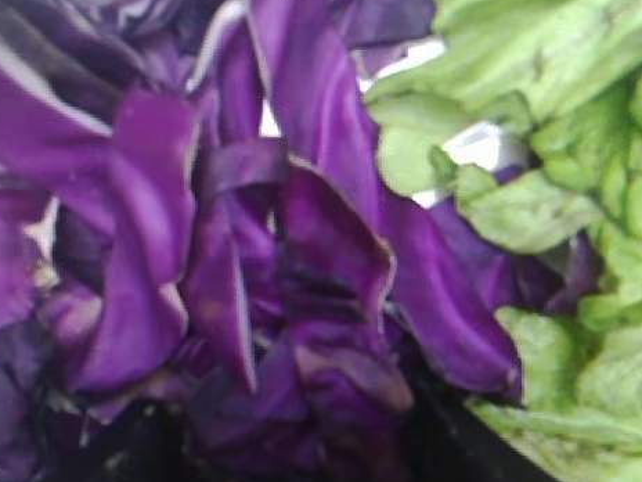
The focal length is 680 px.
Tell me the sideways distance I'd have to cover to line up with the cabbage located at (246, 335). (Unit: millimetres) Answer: 8 to the left
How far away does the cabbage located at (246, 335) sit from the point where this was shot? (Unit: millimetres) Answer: 110
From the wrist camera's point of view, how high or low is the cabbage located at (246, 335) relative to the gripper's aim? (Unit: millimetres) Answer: 23 up
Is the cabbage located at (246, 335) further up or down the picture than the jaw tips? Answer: up
